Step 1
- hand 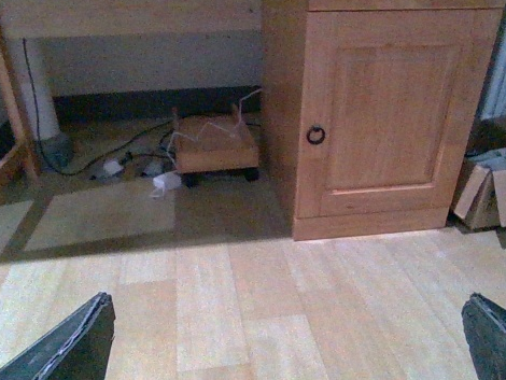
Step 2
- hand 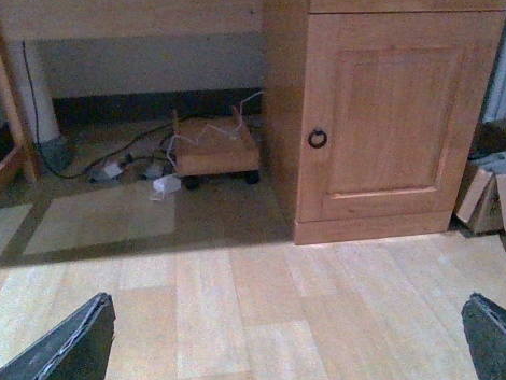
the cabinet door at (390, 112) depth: 95.1 centimetres
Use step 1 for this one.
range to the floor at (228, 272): 96.1 centimetres
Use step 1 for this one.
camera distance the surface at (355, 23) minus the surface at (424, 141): -14.4 centimetres
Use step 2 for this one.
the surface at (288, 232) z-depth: 110.0 centimetres
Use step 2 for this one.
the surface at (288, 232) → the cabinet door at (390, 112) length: 37.8 centimetres
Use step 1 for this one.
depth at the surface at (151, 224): 114.5 centimetres
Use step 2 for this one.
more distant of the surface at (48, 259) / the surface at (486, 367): the surface at (48, 259)
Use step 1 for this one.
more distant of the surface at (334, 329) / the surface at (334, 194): the surface at (334, 194)
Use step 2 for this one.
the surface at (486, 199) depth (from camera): 103.6 centimetres
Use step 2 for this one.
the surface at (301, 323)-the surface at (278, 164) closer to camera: the surface at (301, 323)
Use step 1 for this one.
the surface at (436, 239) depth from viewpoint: 104.9 centimetres
